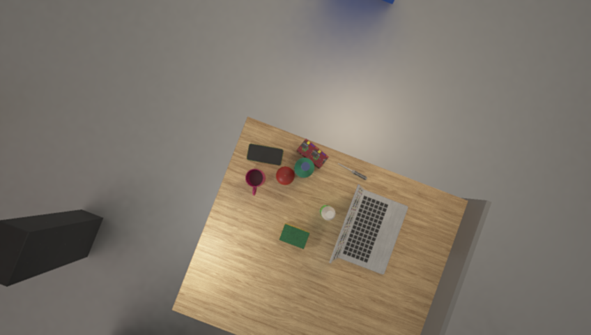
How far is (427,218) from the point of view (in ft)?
4.846

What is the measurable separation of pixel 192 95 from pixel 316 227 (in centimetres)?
136.4

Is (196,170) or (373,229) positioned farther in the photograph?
(196,170)

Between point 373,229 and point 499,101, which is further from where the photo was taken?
point 499,101

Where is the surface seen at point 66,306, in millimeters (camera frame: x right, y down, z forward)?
(-1497, 909, 2236)

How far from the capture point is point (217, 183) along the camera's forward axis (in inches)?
89.80

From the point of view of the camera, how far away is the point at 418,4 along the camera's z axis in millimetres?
2347

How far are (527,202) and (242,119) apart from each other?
199.7 centimetres

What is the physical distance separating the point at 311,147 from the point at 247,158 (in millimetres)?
285

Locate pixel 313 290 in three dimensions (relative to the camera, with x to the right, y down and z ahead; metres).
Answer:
(0.079, 0.525, 1.459)

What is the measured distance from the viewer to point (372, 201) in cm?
146.4

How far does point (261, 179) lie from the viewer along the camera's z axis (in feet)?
4.827

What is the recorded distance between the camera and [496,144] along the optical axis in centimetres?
231.4

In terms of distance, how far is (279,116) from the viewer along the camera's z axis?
230.4 centimetres

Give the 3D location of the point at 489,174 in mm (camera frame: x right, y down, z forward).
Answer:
(1308, 49, 2305)

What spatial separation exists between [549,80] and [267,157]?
2121 millimetres

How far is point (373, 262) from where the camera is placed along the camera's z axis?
1.455 meters

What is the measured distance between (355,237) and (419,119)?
1.208 metres

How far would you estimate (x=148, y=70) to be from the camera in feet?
7.568

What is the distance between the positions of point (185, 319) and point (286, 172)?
145.5 centimetres

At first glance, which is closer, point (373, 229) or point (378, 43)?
point (373, 229)
